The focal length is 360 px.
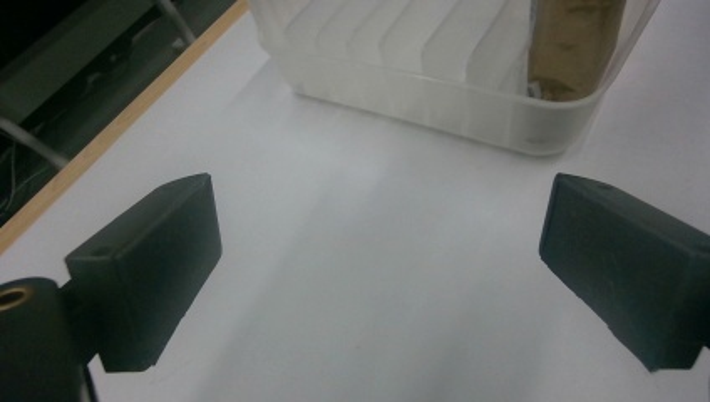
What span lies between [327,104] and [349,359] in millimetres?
187

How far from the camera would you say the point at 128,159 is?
0.31 m

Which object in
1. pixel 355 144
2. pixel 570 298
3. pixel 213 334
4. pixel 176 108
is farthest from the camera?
pixel 176 108

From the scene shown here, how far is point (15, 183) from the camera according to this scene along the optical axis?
1327mm

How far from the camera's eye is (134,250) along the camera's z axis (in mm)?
64

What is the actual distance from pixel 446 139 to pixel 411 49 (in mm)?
105

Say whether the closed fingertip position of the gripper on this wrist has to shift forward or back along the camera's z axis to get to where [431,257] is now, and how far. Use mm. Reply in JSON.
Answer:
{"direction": "forward", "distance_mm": 92}

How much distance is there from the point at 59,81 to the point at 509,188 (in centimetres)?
166.6

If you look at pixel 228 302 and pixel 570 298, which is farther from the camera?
pixel 228 302

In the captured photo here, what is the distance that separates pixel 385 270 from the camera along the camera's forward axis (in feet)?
0.66

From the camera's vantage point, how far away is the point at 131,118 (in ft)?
1.23

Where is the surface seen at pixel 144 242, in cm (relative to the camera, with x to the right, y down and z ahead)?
(-3.9, 0.7, 6.7)

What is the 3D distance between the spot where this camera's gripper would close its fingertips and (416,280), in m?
0.10

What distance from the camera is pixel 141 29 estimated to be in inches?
72.66

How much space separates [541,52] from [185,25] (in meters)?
1.78

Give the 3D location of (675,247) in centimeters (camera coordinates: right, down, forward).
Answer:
(5.4, 0.8, 6.1)

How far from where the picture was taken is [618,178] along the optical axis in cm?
19.7

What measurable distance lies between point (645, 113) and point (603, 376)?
156 mm

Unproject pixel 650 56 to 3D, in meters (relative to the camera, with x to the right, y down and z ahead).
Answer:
(0.194, -0.095, 0.237)

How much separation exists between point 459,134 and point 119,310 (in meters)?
0.20

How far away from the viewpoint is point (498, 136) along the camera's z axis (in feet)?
0.68

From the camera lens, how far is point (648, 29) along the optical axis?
24.9 centimetres

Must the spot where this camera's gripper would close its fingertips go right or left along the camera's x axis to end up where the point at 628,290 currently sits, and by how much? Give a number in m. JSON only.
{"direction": "right", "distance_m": 0.049}

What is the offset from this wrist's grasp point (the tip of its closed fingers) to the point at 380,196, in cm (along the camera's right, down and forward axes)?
(1.1, 0.2, 12.0)

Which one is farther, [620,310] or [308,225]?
[308,225]

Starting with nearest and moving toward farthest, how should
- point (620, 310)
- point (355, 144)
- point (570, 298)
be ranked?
1. point (620, 310)
2. point (570, 298)
3. point (355, 144)

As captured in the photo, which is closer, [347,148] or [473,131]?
[473,131]
